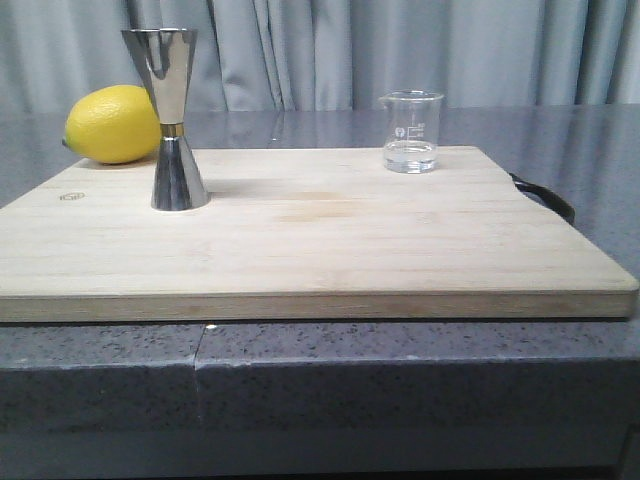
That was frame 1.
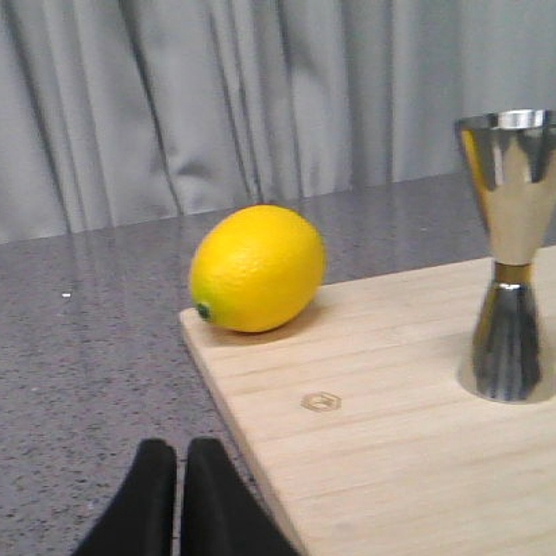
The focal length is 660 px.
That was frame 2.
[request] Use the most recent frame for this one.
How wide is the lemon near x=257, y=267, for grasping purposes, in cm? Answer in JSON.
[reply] {"answer_cm": 7.6}
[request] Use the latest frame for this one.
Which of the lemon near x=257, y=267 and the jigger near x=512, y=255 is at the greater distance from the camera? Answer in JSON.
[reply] {"answer": "lemon"}
